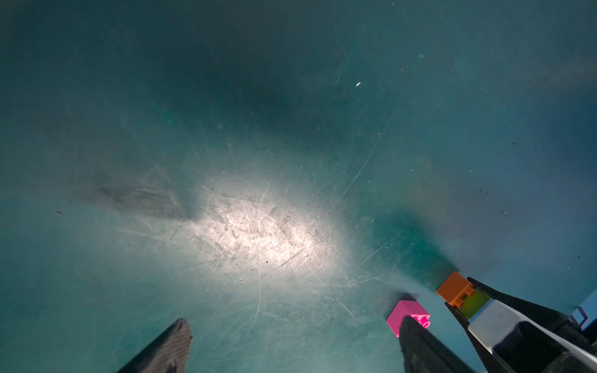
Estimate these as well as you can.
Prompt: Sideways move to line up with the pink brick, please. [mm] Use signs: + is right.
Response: +123

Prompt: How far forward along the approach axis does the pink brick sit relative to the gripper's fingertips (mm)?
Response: 90

